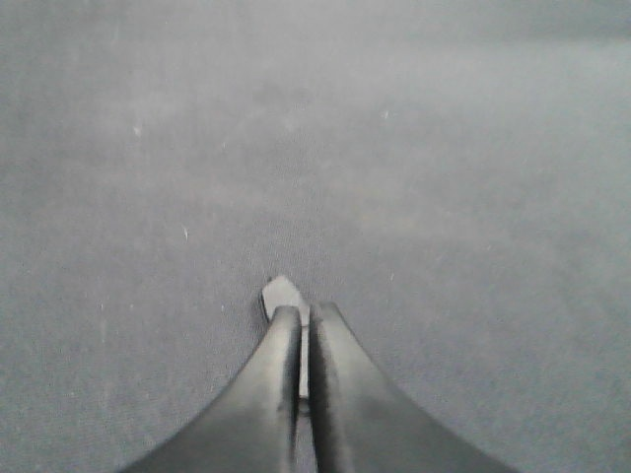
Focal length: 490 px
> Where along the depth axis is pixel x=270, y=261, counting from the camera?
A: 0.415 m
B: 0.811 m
A: 0.415 m
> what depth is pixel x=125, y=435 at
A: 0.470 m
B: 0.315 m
B: 0.315 m
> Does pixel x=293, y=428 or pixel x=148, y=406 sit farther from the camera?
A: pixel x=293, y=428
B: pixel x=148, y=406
B: pixel x=148, y=406
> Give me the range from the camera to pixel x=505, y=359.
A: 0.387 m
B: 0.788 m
A: 0.387 m
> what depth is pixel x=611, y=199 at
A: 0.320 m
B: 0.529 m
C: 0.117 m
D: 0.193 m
B: 0.529 m
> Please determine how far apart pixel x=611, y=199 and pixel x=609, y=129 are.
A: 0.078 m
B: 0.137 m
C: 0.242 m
B: 0.137 m
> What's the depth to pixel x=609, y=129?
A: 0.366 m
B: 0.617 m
B: 0.617 m
